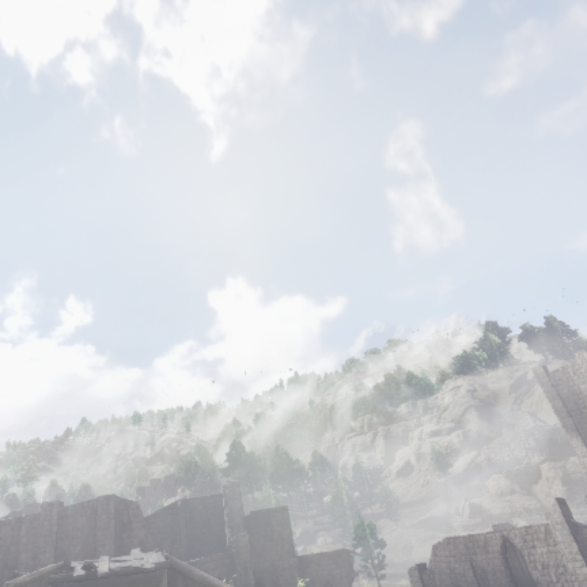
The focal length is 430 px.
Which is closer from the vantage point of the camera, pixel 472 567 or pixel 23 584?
pixel 23 584

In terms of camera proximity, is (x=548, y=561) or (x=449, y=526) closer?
(x=548, y=561)

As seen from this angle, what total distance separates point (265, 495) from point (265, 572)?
3001cm

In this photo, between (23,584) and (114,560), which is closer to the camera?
(23,584)

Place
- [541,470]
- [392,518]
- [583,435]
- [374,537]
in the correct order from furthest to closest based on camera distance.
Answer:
[392,518] → [541,470] → [374,537] → [583,435]

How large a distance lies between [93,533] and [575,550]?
34.3 m

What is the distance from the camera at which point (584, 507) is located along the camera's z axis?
66.9m

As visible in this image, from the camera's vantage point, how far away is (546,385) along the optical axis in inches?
2199

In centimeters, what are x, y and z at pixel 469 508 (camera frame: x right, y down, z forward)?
(2628, 3277, 7571)

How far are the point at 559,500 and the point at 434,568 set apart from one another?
13.1m

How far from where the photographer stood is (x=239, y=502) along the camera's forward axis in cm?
4012

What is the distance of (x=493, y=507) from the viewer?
248 feet

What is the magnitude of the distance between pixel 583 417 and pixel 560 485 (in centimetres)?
2174

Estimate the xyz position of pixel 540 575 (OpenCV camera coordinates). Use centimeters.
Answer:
(1710, 1980, 3594)

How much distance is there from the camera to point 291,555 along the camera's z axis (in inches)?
1849

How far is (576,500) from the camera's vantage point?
6766 centimetres

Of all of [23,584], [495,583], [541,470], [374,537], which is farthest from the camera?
[541,470]

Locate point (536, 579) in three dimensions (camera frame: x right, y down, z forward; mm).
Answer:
(16902, 20206, 36129)

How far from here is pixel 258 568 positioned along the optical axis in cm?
4601

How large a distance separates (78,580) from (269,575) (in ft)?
94.5

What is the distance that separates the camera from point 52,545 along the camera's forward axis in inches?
1273

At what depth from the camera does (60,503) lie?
112 feet

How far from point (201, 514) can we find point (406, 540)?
4455 centimetres
